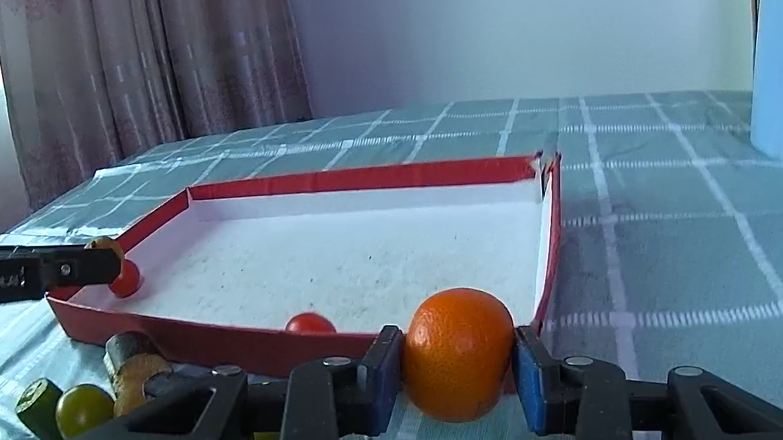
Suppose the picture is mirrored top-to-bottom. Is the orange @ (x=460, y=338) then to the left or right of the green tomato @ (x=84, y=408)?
right
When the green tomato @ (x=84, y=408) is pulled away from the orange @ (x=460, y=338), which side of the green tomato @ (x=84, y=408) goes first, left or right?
left
